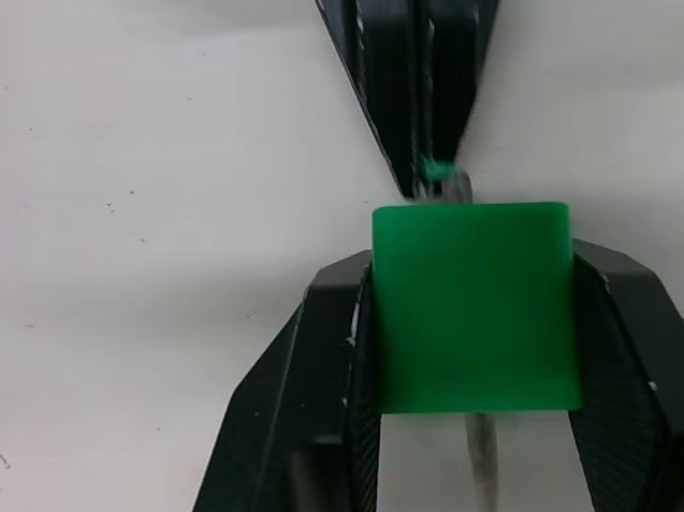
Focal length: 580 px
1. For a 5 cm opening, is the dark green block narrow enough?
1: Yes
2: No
1
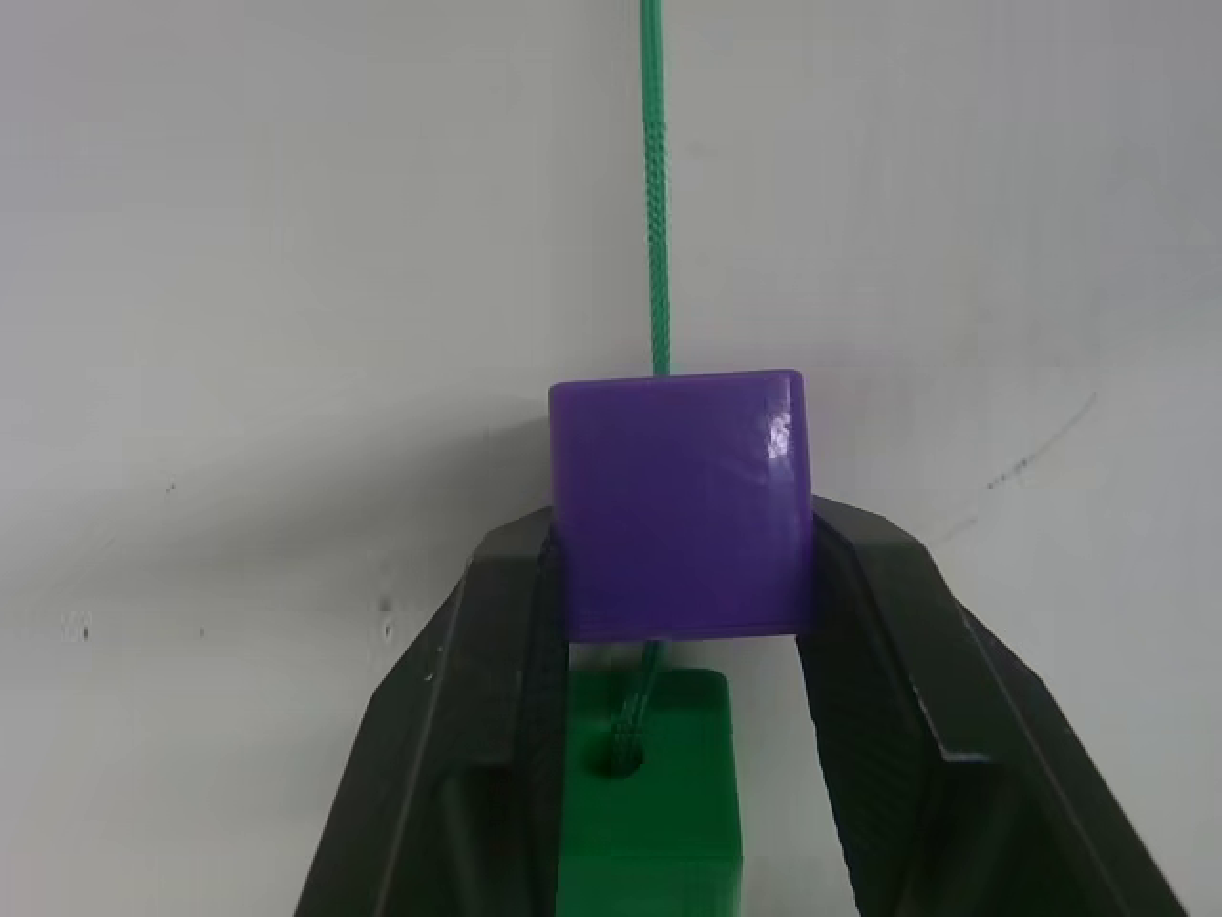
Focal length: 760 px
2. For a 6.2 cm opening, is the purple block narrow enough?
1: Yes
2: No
1
